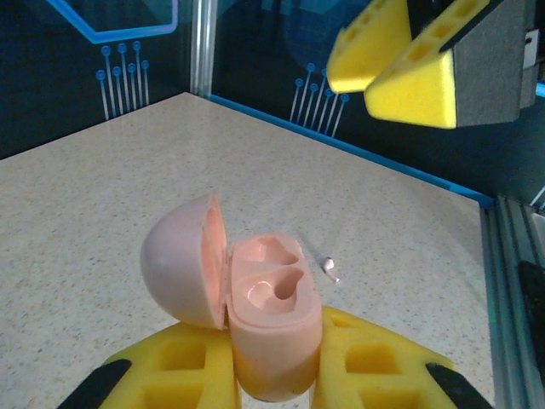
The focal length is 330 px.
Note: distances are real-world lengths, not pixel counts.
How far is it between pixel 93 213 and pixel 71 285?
120 millimetres

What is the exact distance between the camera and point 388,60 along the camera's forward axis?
0.198 m

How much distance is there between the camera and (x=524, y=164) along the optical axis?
626 mm

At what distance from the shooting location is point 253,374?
0.218 ft

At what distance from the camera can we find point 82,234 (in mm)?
407

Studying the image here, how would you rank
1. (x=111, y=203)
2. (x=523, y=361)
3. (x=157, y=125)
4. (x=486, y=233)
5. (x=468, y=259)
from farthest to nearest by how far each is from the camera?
1. (x=157, y=125)
2. (x=486, y=233)
3. (x=468, y=259)
4. (x=111, y=203)
5. (x=523, y=361)

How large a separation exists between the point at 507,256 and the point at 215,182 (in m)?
0.482

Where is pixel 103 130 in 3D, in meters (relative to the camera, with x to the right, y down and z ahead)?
(-0.312, -0.135, 0.609)

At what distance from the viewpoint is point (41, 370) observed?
0.281 m

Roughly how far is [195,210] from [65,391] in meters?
0.292

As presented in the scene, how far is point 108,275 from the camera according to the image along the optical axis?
367mm

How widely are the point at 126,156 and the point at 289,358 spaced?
1.848 feet

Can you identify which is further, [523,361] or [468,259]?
[468,259]

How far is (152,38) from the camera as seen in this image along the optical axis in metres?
0.672

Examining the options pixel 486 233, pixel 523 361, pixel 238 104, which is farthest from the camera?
pixel 238 104

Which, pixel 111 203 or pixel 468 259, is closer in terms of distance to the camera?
pixel 111 203

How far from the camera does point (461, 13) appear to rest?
140 mm

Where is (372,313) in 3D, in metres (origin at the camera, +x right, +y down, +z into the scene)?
(0.118, 0.128, 0.388)

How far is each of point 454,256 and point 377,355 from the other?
50.0 cm

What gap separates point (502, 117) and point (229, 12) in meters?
0.735

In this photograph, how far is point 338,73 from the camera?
0.632 feet

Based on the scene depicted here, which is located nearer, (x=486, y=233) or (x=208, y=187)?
(x=208, y=187)

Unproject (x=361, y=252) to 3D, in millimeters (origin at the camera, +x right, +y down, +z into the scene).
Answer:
(126, 69, 468)
